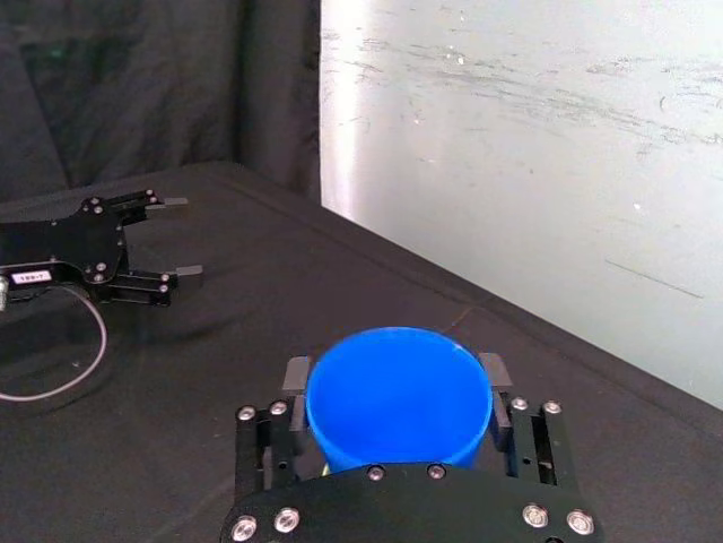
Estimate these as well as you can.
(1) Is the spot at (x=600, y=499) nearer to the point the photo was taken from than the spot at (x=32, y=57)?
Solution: yes
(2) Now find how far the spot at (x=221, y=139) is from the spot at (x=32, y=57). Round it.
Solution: 29 centimeters
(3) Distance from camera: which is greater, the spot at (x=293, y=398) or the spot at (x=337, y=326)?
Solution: the spot at (x=337, y=326)
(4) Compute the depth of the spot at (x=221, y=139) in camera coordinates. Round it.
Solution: 80 centimeters
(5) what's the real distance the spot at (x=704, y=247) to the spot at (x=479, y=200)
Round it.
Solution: 33 centimeters
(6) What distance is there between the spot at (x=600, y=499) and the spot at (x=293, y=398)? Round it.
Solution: 23 centimeters
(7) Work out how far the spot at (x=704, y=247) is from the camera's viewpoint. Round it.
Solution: 54 centimeters
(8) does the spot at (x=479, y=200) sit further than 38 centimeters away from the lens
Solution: yes
